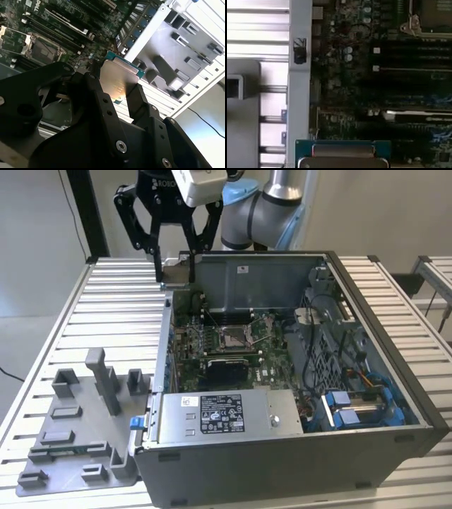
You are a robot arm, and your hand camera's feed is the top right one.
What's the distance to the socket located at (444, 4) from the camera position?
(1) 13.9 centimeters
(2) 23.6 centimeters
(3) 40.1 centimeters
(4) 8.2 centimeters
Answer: 3
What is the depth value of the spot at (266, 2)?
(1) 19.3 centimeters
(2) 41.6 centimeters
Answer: 2
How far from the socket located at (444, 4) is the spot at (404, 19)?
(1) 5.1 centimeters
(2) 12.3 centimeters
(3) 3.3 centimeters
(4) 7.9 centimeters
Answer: 1
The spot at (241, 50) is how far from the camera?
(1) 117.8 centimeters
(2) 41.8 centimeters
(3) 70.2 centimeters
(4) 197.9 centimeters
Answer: 2
